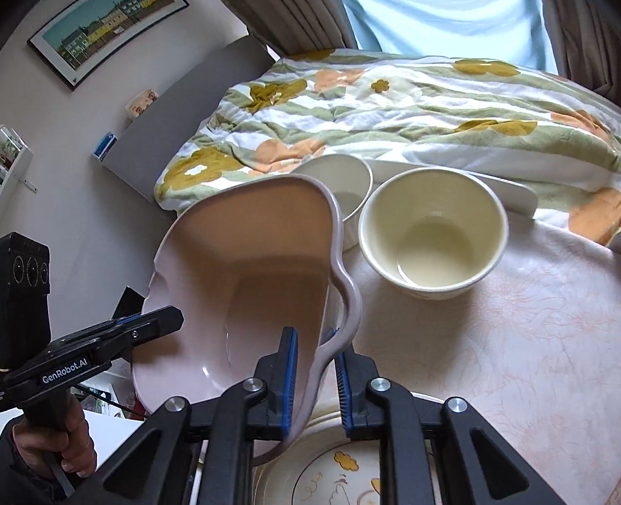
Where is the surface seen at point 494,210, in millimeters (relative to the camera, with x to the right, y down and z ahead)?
(132, -33, 147)

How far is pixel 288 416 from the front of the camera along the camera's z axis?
6.1cm

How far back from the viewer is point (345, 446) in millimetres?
141

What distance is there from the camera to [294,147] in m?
0.768

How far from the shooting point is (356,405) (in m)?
0.064

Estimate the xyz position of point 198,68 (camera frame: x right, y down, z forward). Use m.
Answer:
(-0.548, -0.918, 0.923)

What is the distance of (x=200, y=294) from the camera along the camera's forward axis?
0.614ft

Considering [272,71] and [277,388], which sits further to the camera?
[272,71]

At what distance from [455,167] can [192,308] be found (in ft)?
1.685

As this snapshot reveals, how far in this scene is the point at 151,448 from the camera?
43 millimetres

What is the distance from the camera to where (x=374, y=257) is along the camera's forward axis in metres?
0.180

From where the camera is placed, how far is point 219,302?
0.620 ft

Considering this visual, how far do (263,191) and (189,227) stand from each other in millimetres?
69

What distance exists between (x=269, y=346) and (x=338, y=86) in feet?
3.266

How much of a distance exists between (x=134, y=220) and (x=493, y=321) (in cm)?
120.5

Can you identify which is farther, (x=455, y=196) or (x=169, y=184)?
(x=169, y=184)

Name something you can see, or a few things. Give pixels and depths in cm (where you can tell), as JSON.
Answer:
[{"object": "flowered quilt", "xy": [396, 105], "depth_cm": 65.6}, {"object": "white ribbed bowl", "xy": [338, 184]}, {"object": "cream bowl", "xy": [433, 233], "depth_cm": 21.1}, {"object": "tablecloth", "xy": [520, 320], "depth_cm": 14.3}]

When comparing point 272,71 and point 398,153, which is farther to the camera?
point 272,71
